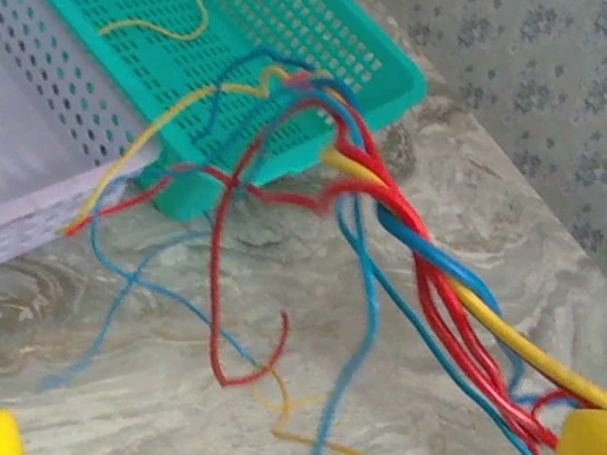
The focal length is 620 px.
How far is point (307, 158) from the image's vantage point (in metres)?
0.406

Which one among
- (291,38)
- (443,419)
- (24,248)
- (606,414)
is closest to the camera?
(606,414)

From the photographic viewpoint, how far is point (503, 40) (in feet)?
2.538

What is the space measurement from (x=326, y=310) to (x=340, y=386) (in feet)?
0.196

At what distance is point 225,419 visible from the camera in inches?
15.38

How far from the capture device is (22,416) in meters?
0.336

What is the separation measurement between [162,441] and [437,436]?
206 mm

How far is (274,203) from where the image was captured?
1.672 feet

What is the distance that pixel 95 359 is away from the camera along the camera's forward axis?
37.2 centimetres

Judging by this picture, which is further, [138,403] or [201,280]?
[201,280]

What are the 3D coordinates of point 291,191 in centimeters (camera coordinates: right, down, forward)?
(-1.1, -3.0, 52.9)

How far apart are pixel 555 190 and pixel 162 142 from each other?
1.860 feet

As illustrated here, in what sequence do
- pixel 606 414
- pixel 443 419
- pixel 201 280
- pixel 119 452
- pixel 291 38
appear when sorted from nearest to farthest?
1. pixel 606 414
2. pixel 119 452
3. pixel 201 280
4. pixel 443 419
5. pixel 291 38

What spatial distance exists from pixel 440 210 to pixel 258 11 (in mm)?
260

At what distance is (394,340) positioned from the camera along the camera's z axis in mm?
491

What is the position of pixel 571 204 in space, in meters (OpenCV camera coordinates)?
(0.325, -0.028, 0.765)

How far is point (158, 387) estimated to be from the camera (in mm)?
381

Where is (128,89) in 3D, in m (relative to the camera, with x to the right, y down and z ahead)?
(-0.104, -0.082, 0.362)

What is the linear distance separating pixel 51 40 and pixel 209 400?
0.847 ft

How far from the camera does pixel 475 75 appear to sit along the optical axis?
0.814 m

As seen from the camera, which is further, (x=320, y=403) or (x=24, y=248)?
(x=320, y=403)

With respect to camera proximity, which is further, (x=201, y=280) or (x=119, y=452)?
(x=201, y=280)

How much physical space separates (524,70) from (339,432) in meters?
0.536
